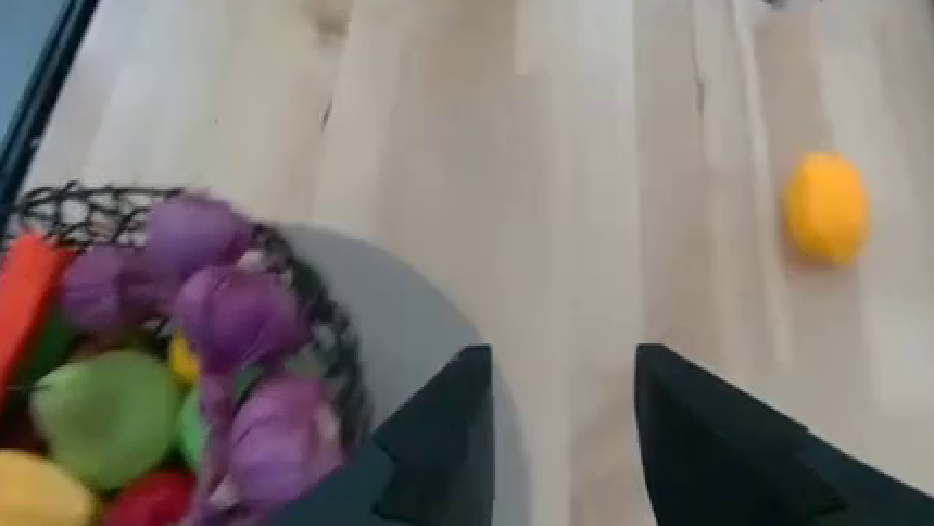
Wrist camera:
### With the camera at the origin and axes x forward, y left, z up, what are the coordinates of the yellow lemon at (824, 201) in mm?
(451, -215, 40)

### Measured from the camera, what are the coordinates of the orange carrot along x forward, y left, z up? Please use mm.
(382, 251, -2)

### Could you estimate how far the green pear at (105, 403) is from the gripper's fingertips in each direction? Please give signed x, y, z in mm, where the axes are x forward, y left, z up.
(255, 211, -55)

